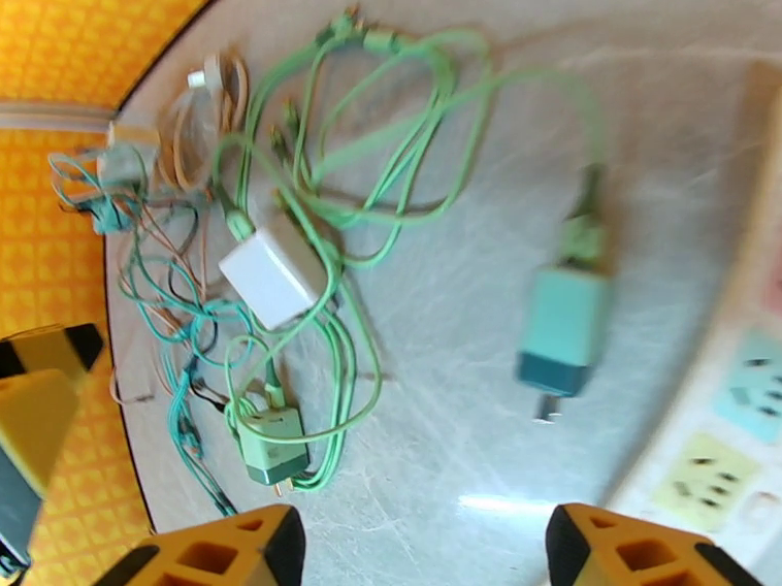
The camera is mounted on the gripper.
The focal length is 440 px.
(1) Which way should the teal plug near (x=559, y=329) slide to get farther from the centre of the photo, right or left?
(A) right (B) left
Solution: A
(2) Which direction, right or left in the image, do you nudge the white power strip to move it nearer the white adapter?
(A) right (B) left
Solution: B
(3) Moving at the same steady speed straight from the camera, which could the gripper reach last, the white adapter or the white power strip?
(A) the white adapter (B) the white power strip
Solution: A
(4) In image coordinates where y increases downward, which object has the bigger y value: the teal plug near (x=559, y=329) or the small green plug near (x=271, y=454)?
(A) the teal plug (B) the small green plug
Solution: B
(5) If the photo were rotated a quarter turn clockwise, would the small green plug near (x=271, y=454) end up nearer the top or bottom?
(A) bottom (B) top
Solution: B
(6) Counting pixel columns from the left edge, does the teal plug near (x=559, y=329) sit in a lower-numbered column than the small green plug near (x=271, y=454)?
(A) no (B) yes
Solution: A
